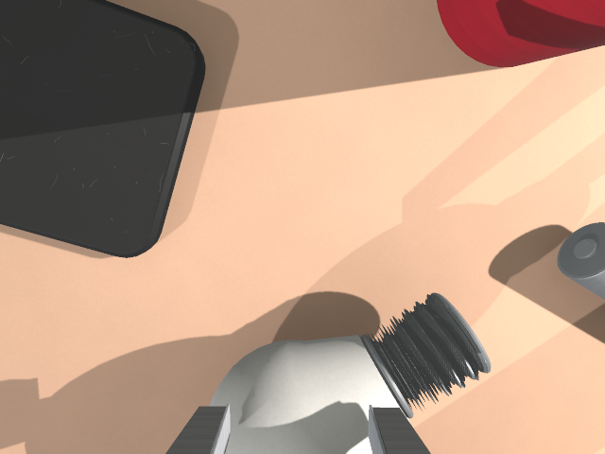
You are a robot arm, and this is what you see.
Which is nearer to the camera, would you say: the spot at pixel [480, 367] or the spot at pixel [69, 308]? The spot at pixel [480, 367]
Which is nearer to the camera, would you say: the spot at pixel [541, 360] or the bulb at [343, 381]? The bulb at [343, 381]
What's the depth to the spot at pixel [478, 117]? 12.0cm
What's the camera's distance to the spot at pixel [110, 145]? 10.4cm
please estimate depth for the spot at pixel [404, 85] 11.6cm
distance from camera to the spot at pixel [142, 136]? 10.4cm
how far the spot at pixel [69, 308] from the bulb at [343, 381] 9.1cm
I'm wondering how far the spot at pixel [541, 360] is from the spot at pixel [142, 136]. 15.8cm
